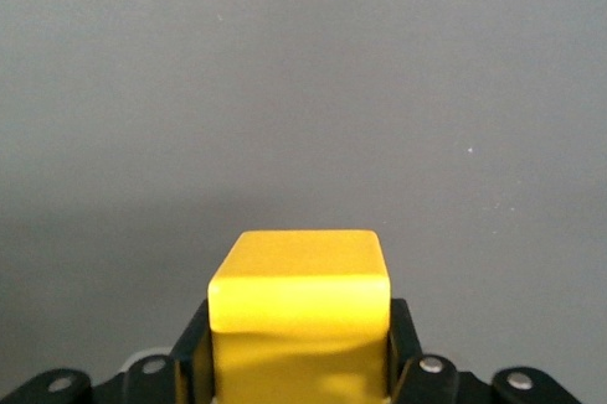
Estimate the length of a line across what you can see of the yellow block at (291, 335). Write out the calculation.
Physical size ≈ 4.7 cm
Edges: (212, 335), (386, 335)
Size in pixels = 386 - 212 = 174 px
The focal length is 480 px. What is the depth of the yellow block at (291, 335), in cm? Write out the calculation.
Depth = focal length · physical size / size in pixels = 480 · 4.7 / 174 = 13.0 cm
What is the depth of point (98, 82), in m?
0.520
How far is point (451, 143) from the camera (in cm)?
52.7
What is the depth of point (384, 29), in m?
0.500
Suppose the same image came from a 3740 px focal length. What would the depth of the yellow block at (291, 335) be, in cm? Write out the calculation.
Depth = focal length · physical size / size in pixels = 3740 · 4.7 / 174 = 101.0 cm
